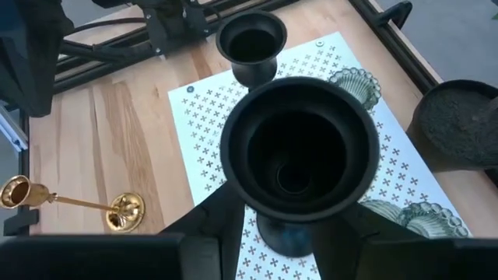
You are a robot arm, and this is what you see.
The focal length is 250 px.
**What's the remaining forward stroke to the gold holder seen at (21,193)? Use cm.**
12.3 centimeters

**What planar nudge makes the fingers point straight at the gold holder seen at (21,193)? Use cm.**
24.3 centimeters left and 8.3 centimeters down

